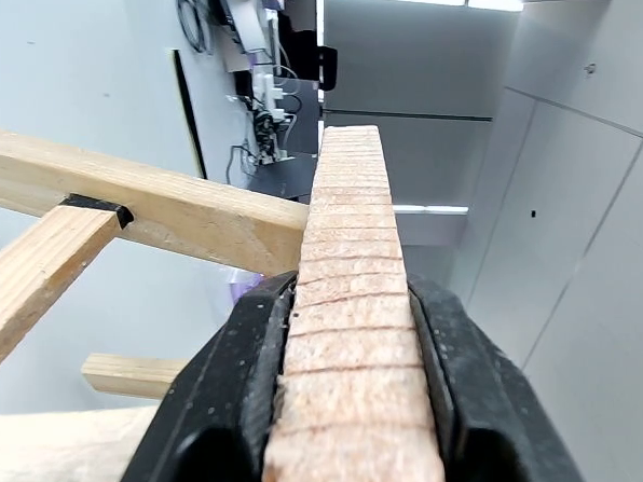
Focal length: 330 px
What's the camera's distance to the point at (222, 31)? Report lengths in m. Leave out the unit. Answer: 0.767
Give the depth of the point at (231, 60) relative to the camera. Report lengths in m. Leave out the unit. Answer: 0.800
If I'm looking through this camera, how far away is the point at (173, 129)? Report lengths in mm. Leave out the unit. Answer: 529
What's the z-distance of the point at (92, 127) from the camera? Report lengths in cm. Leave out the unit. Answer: 34.6
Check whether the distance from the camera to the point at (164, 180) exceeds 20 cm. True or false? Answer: False.
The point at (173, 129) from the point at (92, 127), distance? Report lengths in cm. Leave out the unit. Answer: 19.2
